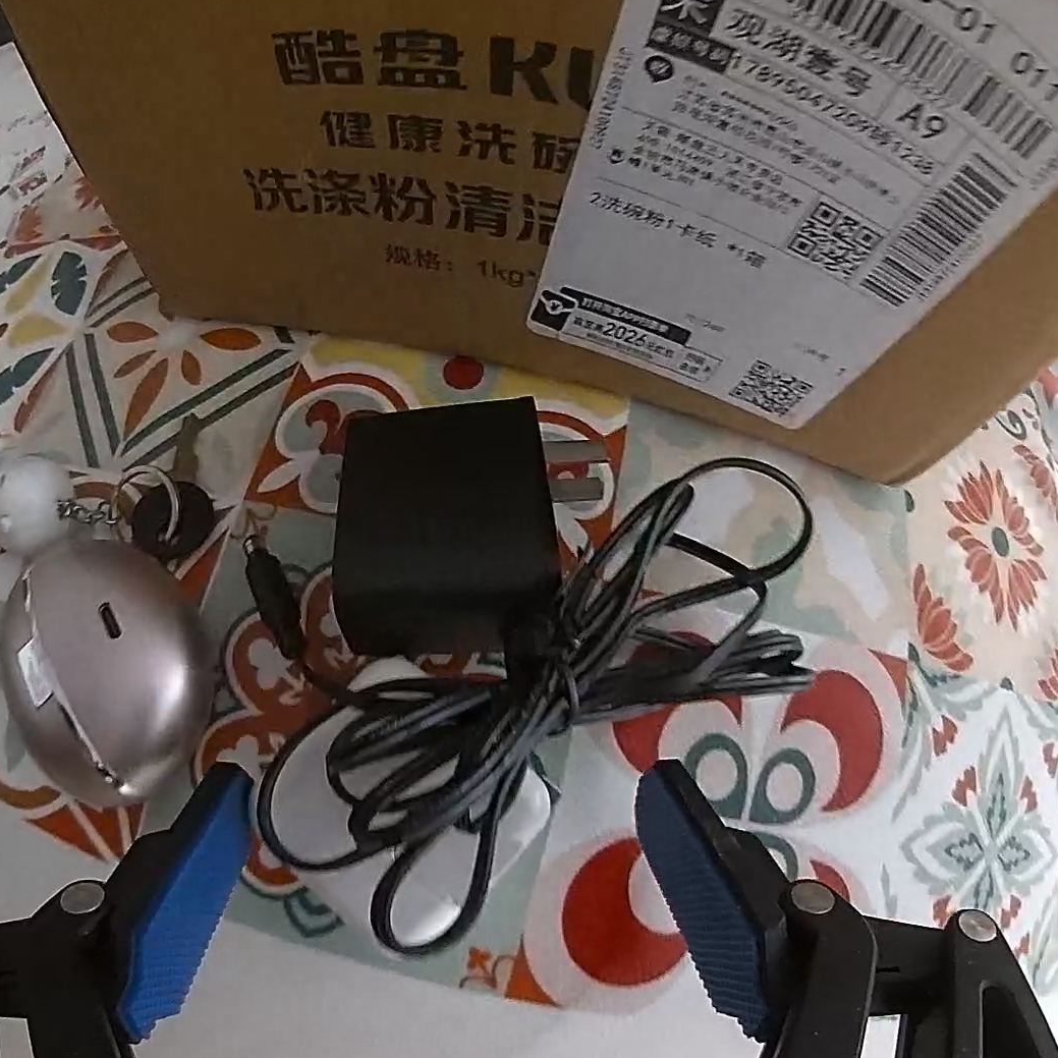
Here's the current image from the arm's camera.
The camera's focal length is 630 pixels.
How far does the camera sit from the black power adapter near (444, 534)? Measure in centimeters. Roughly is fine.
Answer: 11 centimeters.
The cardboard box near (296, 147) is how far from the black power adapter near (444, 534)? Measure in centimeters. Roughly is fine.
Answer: 8 centimeters.
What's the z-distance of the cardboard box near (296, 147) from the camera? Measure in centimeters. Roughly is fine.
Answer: 10 centimeters.
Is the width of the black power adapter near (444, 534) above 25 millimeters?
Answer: Yep.
